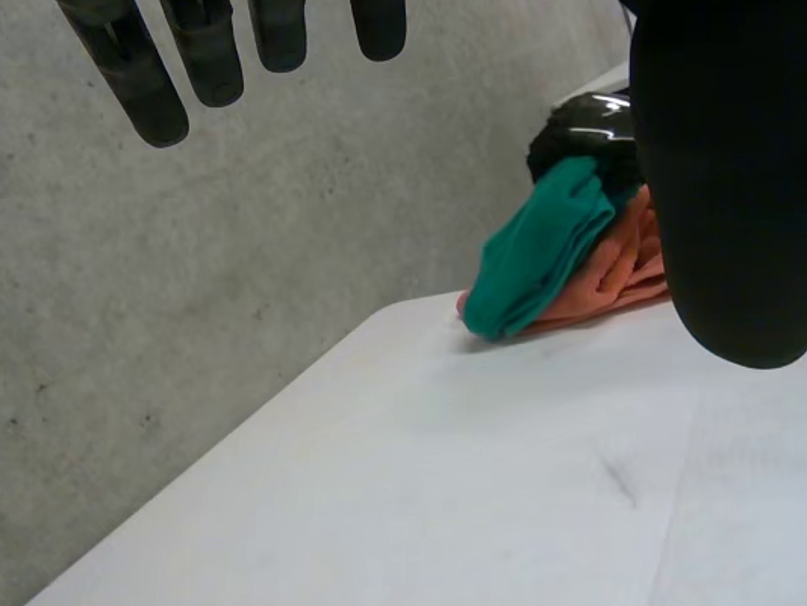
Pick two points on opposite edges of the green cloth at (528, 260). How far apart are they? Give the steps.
Physical size: about 20.8 cm
Edge pixels: (471, 329), (598, 178)
Size in pixels = sqrt((598 - 471)^2 + (329 - 178)^2) = 197 px
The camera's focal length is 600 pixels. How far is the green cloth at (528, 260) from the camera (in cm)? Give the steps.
Distance from the camera = focal length * physical size / size in pixels = 600 * 20.8 / 197 = 63.4 cm
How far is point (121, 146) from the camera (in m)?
0.70
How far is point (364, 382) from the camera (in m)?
0.72
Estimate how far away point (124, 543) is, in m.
0.58
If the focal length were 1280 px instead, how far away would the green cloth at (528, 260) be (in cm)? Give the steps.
Distance from the camera = focal length * physical size / size in pixels = 1280 * 20.8 / 197 = 135.1 cm
